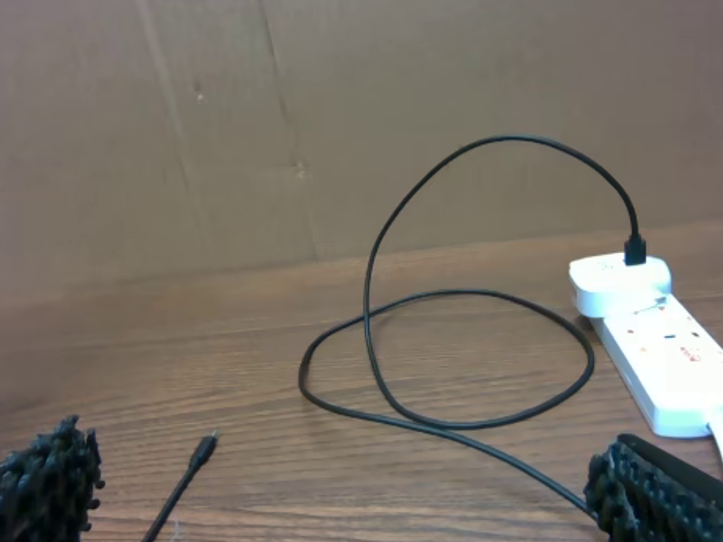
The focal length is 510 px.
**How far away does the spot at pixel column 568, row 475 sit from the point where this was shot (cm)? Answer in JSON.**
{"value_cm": 30.3}

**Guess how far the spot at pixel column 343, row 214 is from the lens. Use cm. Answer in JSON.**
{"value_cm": 63.7}

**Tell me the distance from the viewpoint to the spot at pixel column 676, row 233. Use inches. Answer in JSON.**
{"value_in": 21.8}

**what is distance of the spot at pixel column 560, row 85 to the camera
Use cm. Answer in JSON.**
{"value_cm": 54.2}

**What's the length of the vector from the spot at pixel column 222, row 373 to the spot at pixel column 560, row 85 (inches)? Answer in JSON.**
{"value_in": 17.9}

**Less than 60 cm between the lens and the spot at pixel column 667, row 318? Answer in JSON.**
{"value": true}

